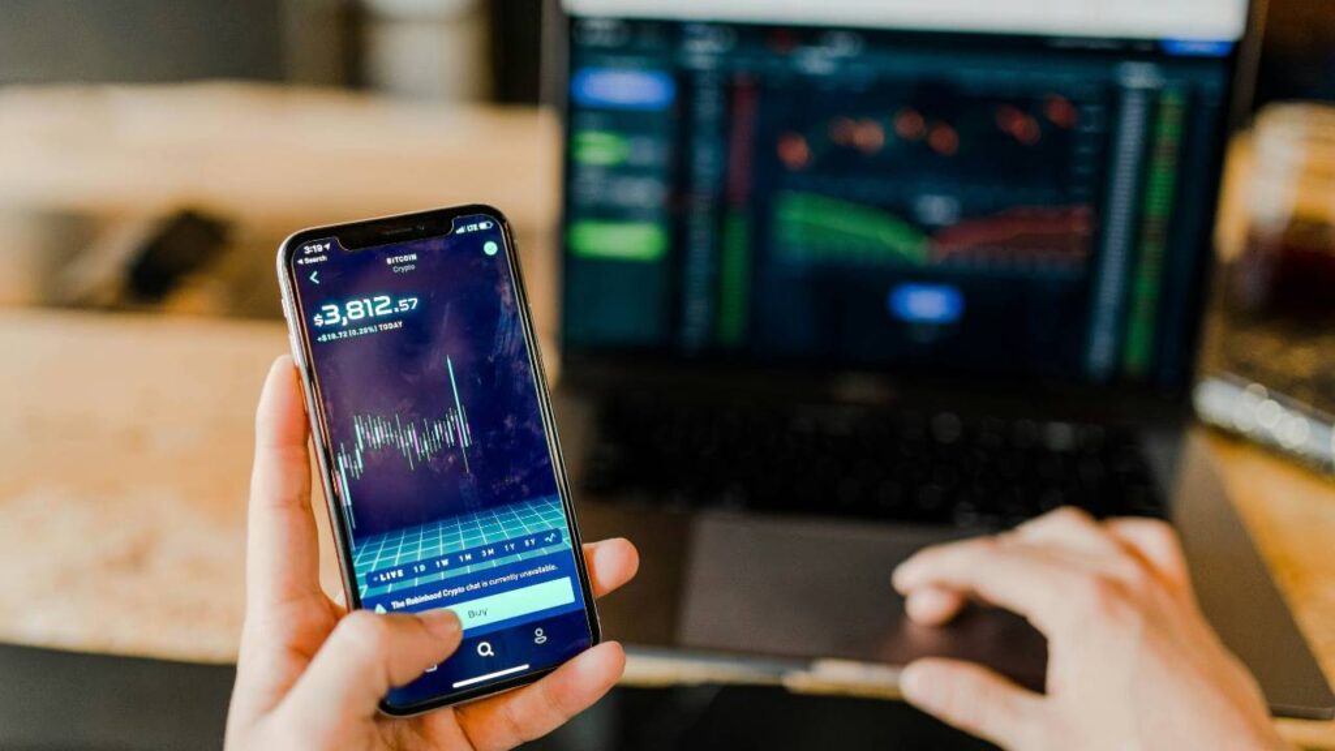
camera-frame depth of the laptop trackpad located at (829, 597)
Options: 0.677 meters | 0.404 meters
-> 0.677 meters
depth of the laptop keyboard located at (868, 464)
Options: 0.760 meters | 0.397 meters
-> 0.760 meters
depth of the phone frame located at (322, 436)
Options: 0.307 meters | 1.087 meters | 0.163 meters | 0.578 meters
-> 0.578 meters
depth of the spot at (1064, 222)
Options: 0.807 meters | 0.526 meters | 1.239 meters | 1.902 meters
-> 0.807 meters
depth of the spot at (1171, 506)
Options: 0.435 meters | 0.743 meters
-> 0.743 meters
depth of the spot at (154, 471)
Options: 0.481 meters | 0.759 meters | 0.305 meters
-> 0.759 meters
